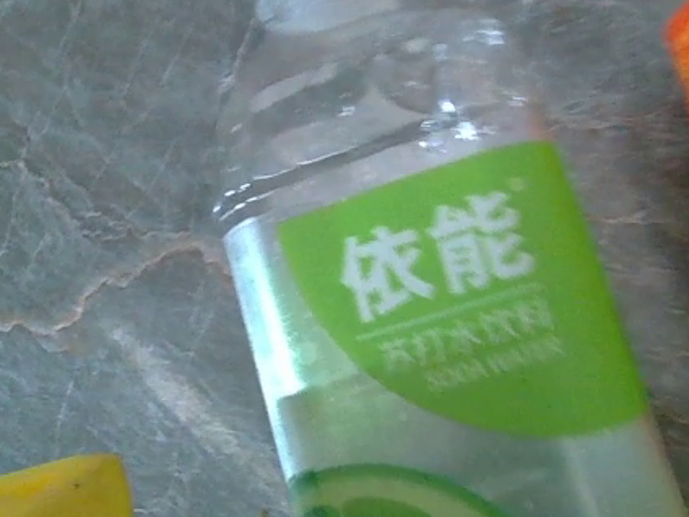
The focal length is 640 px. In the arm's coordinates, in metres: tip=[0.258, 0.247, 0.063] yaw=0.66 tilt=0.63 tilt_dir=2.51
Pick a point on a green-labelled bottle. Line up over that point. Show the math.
Green-labelled bottle: pixel (439, 350)
Going straight down, the gripper lands at: (413, 485)
Error right in the picture: about 0.005 m
Error up in the picture: about 0.020 m
Picture right, in the arm's axes = (cos(yaw), sin(yaw)) = (cos(0.66), sin(0.66)) = (0.790, 0.613)
Picture up, in the arm's axes = (-sin(yaw), cos(yaw)) = (-0.613, 0.790)
Move = error right * picture right + error up * picture up = 0.005 * (0.790, 0.613) + 0.020 * (-0.613, 0.790) = (-0.008, 0.019) m
Goal = tip + move = (0.258, 0.247) + (-0.008, 0.019) = (0.250, 0.266) m
Distance to move = sqrt((-0.008)^2 + 0.019^2) = 0.021 m
Lined up before moving (within 0.02 m)? 0.021 >= 0.02, so no
